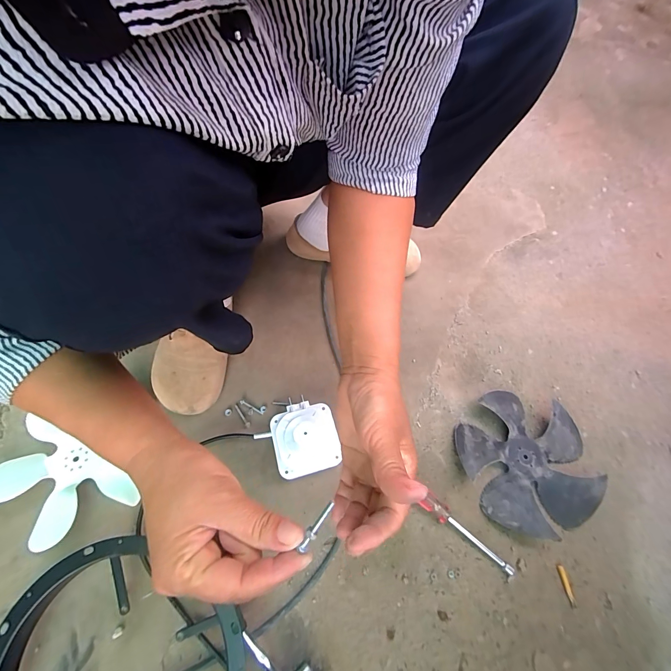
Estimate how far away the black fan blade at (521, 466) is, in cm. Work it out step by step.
Endpoints: (489, 391), (572, 529)
Actual size ≈ 22.9 cm
Size in pixels = √((572 - 489)² + (529 - 391)²) = 161 px
Focal length ≈ 330 px
Distance from the camera = focal length · actual size / size in pixels = 330 · 22.9 / 161 = 46.9 cm
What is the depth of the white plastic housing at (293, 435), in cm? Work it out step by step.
Endpoints: (253, 438), (332, 414)
Actual size ≈ 11.1 cm
Size in pixels = √((332 - 253)² + (438 - 414)²) = 83 px
Distance from the camera = focal length · actual size / size in pixels = 330 · 11.1 / 83 = 44.1 cm
